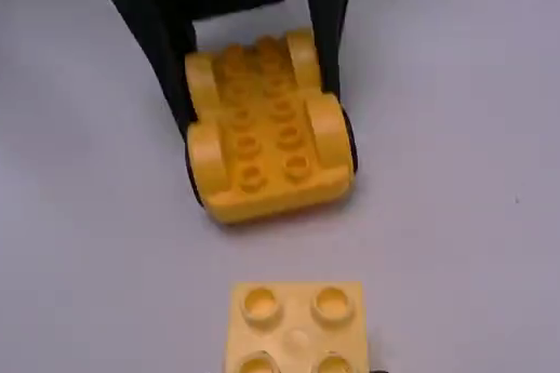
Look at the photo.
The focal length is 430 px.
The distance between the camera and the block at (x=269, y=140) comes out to 6.3 in.
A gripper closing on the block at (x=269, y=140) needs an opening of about 2.2 in.
